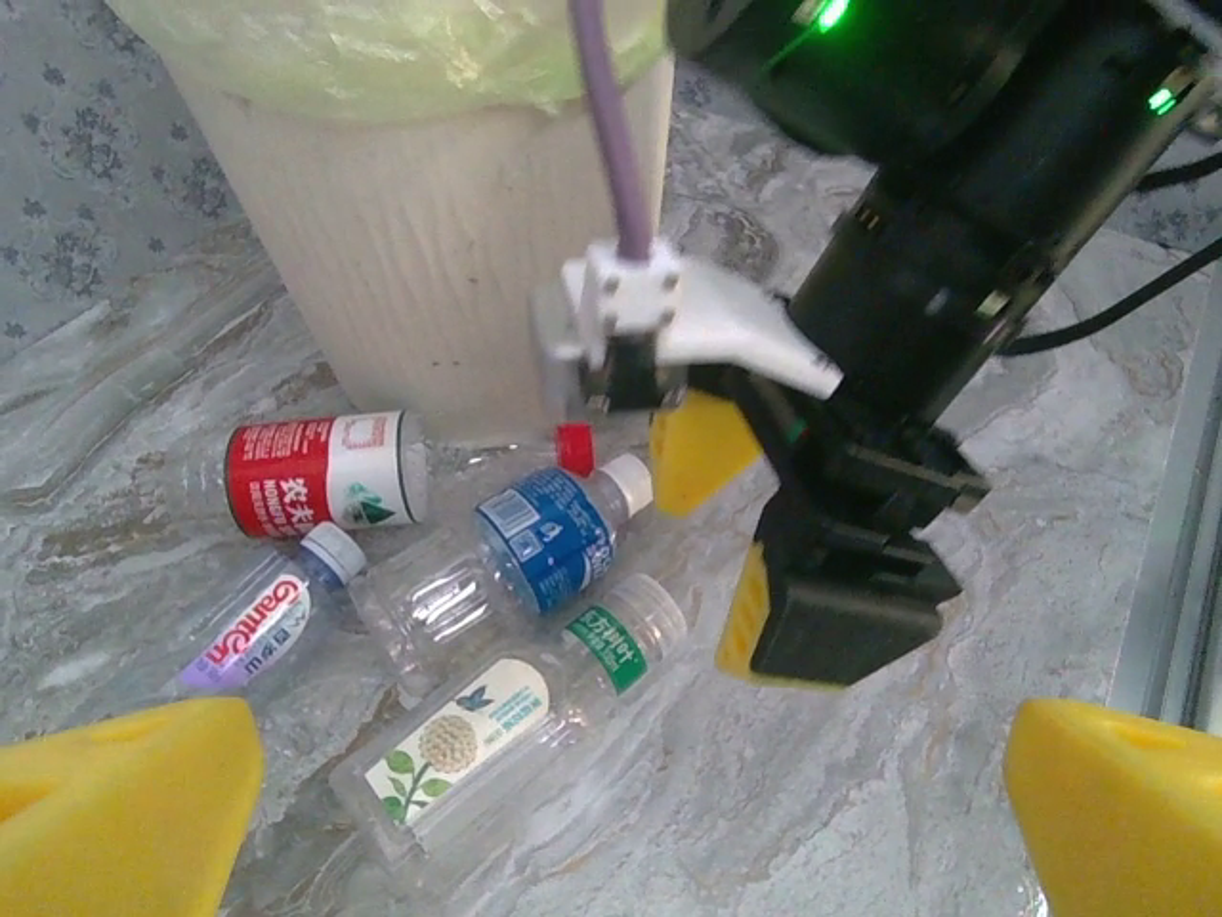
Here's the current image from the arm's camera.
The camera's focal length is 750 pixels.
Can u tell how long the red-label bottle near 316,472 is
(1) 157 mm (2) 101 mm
2
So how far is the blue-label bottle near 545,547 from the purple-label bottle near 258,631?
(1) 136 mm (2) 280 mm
1
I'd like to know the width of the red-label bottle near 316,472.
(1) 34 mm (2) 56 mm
2
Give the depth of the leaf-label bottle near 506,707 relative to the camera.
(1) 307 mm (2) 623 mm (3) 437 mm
1
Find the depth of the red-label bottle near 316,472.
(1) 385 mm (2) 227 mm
1
